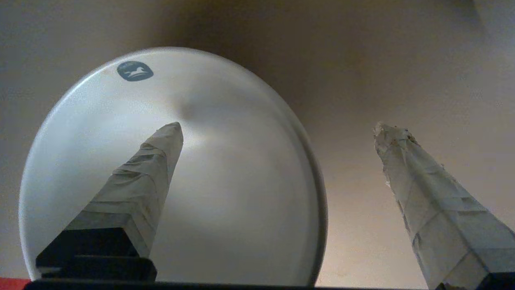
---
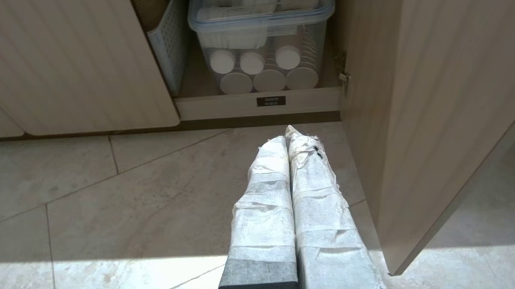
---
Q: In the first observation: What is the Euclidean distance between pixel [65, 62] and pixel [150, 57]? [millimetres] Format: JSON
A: {"result_mm": 112}
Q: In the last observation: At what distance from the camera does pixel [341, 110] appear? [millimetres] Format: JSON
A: {"result_mm": 838}
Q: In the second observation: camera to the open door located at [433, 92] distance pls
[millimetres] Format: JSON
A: {"result_mm": 398}
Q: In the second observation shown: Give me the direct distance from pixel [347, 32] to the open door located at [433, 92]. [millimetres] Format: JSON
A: {"result_mm": 349}
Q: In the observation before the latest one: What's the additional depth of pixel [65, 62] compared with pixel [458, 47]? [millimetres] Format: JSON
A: {"result_mm": 35}
